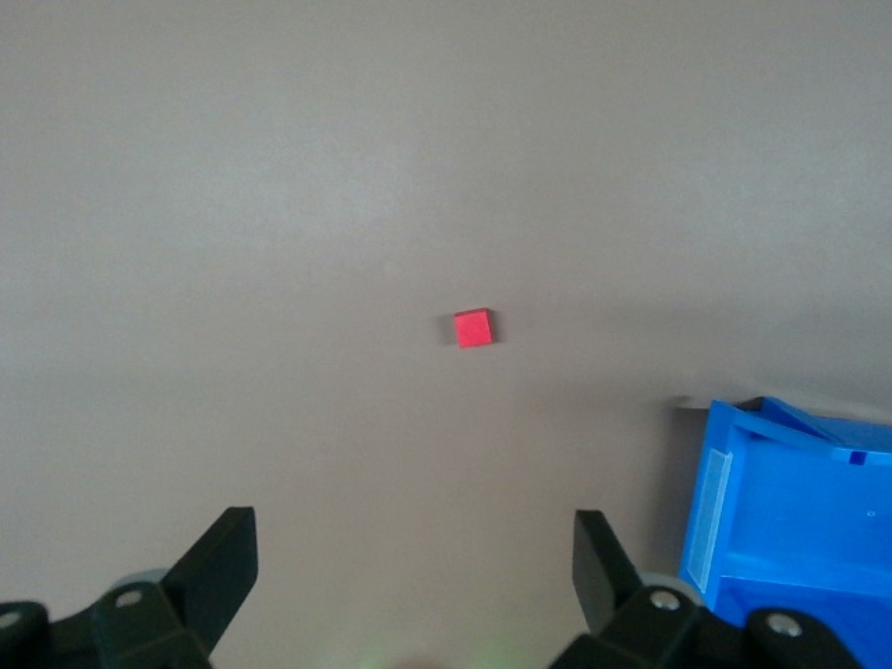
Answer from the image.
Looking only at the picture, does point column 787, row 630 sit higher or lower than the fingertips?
In the picture, point column 787, row 630 appears lower than the fingertips.
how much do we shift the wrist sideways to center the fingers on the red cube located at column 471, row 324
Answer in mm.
33 mm to the right, roughly.
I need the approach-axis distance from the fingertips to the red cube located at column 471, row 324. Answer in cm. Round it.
About 43 cm along the axis.
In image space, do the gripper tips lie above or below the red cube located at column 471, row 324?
The gripper tips appear below the red cube located at column 471, row 324 in the picture.
